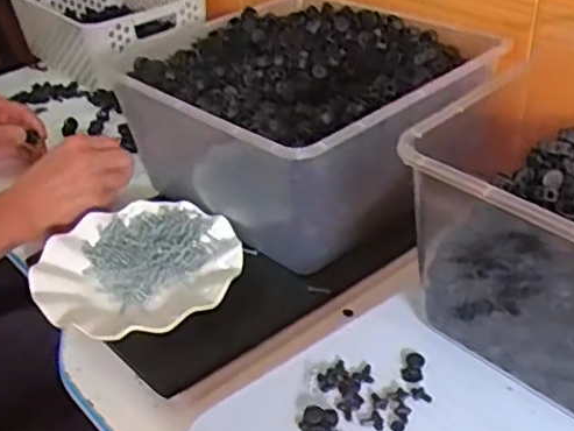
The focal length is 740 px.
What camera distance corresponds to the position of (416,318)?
1.717 feet

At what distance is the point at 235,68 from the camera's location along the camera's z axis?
779 millimetres

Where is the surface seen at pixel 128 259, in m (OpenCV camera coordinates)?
(-0.148, 0.041, 0.687)

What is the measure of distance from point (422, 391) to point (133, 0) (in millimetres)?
969

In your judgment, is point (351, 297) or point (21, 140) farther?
point (21, 140)

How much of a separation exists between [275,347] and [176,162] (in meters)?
0.259

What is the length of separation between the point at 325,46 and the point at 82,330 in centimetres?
41.2

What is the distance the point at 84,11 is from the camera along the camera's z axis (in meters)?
1.302

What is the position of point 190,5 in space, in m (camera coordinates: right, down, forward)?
(-0.140, -0.303, 1.076)

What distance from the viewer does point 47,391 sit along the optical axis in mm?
907

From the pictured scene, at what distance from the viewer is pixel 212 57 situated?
0.784 m

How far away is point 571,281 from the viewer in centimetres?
51.0

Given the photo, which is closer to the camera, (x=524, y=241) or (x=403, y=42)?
(x=524, y=241)

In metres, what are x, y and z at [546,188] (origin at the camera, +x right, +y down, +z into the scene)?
(0.190, -0.020, 0.550)

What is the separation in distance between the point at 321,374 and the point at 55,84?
2.639ft

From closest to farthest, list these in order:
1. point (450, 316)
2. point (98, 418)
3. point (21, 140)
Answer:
point (450, 316), point (98, 418), point (21, 140)

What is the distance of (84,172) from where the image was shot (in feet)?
2.403

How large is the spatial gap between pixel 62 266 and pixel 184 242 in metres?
0.114

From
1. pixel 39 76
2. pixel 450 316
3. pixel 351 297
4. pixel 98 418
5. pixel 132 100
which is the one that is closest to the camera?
pixel 450 316

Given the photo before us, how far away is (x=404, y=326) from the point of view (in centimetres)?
52.0

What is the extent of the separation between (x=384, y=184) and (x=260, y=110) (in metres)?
0.134

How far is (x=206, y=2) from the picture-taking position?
109.8cm

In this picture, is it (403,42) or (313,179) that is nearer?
(313,179)
